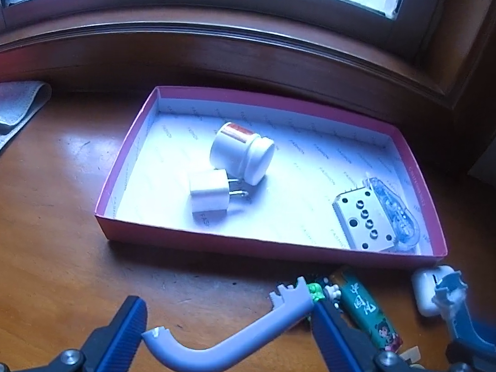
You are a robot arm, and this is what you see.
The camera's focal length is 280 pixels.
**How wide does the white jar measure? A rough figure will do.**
5 cm

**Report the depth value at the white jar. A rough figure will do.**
21 cm

